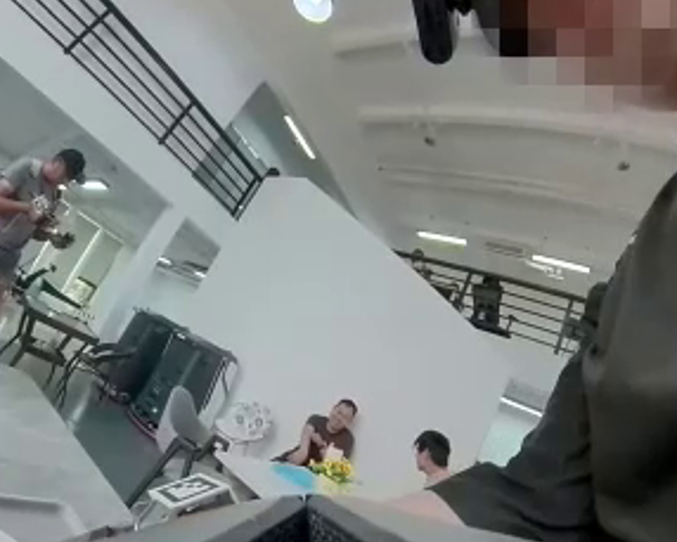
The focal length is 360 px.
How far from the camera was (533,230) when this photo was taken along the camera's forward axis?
6176 mm

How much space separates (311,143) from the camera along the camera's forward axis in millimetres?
5702

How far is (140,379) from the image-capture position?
3.010 meters

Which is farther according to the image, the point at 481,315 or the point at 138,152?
the point at 481,315

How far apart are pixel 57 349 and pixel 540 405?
5.307m

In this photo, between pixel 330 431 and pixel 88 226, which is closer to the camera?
pixel 330 431

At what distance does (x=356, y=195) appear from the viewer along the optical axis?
6.836 meters

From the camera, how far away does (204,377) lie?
3031 millimetres

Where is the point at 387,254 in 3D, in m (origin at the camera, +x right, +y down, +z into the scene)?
(0.480, -0.166, 3.548)

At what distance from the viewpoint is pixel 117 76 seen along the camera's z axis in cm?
328.5

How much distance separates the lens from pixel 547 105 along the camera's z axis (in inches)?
173.57

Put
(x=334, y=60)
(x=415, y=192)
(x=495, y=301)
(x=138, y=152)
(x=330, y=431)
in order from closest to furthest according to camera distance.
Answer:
(x=330, y=431) < (x=138, y=152) < (x=495, y=301) < (x=334, y=60) < (x=415, y=192)

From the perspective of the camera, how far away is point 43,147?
12.923ft

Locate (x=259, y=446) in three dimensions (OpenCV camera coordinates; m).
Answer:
(-0.697, 1.573, 2.907)

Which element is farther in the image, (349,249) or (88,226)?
(88,226)

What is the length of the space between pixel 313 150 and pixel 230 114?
1.578m

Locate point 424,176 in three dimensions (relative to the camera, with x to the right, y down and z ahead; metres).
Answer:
(1.592, -1.751, 6.544)

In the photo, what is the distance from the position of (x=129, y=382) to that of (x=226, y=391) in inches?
38.41

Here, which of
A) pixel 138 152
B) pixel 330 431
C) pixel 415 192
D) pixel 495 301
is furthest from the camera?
pixel 415 192

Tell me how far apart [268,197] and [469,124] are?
3.196 meters

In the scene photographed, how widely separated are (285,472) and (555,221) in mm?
6155

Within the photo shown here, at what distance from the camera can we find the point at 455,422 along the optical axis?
2.536m

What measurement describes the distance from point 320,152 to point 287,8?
2266 millimetres
